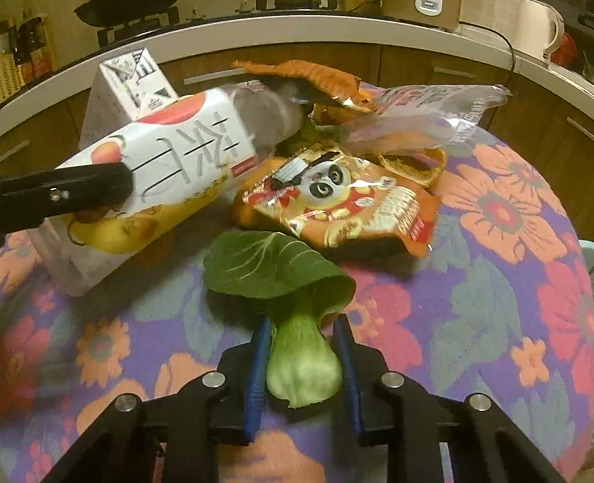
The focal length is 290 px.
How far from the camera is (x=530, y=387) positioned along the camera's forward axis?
0.316 feet

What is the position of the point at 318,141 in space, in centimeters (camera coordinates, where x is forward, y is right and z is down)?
(19.6, 1.5, -7.0)

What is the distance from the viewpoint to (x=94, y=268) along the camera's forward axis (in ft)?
0.363

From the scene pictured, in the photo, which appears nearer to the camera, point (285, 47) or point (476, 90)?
point (476, 90)

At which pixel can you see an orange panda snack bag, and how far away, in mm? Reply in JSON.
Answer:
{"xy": [343, 202], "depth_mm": 160}

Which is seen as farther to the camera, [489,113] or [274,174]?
[489,113]

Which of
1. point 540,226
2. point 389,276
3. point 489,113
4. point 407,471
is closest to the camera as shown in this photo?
point 407,471

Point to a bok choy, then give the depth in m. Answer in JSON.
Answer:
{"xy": [299, 354], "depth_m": 0.096}

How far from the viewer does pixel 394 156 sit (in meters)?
0.204

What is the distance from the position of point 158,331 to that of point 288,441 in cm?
8.4

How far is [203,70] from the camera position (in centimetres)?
41.4

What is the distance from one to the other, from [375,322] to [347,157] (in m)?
0.107

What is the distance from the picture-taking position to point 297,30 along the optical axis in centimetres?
40.1

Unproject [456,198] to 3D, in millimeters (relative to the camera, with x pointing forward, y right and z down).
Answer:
(194, 119, -33)

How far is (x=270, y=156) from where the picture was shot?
0.181 m

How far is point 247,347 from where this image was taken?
0.308ft

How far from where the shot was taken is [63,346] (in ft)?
0.409

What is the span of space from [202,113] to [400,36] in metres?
0.511

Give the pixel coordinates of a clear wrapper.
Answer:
(419,117)
